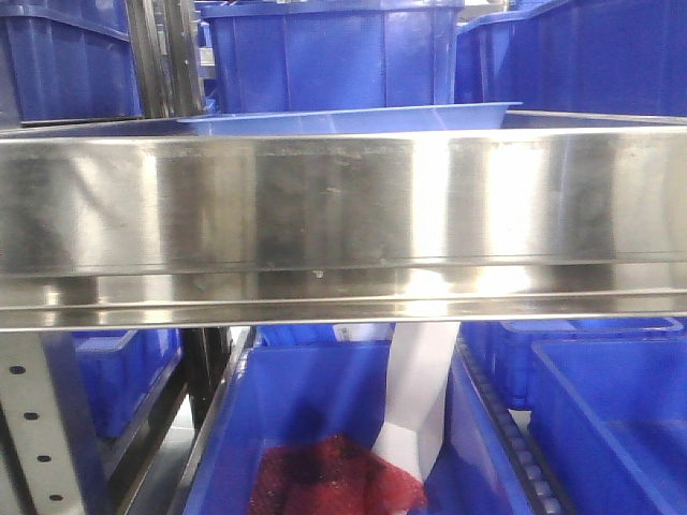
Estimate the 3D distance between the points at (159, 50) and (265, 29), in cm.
34.7
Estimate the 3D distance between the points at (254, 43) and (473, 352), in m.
0.829
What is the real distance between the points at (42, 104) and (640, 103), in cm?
75.7
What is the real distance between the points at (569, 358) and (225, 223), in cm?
81.6
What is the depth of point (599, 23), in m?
0.625
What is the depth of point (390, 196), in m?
0.264
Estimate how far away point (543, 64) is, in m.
0.783
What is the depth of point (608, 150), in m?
0.261
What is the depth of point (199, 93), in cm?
100.7
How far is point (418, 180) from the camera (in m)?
0.262
